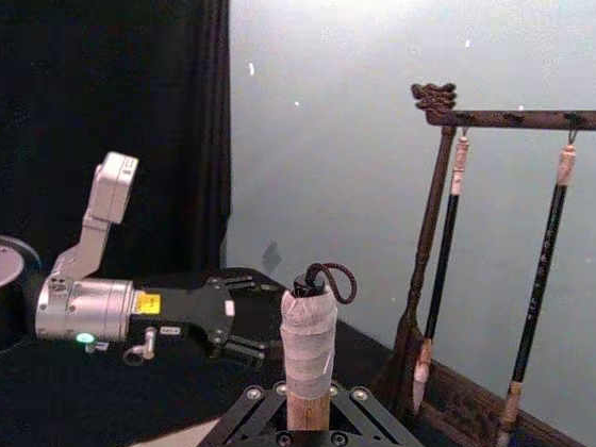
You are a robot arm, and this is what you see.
1. Is the point at [117, 369] nearer to the camera than the point at [42, 336], or the other way round?
1. the point at [42, 336]
2. the point at [117, 369]
1. the point at [42, 336]
2. In three-dimensional space, how far apart are the point at [42, 336] and the point at [20, 16]?
1. 120.9 cm
2. 339.9 cm
3. 72.1 cm
4. 202.8 cm
3. 72.1 cm
3. Need depth of the point at [182, 181] from the camera.
1. 24.0 cm
2. 49.7 cm
3. 102.9 cm
3. 102.9 cm
4. Can you tell how far the point at [169, 184] is from the camera?
1. 157.1 cm
2. 101.2 cm
3. 65.2 cm
2. 101.2 cm
5. Guess how far the point at [46, 105] is from the lens.
1. 47.3 cm
2. 82.9 cm
2. 82.9 cm
6. Could you work out the distance between the point at [169, 184] and the point at [117, 369]?
1. 56.6 cm
2. 105.9 cm
3. 16.2 cm
4. 30.3 cm
1. 56.6 cm
7. Estimate the distance that separates the point at [116, 259] and the point at [182, 181].
1. 24.2 cm
2. 39.8 cm
3. 65.4 cm
1. 24.2 cm
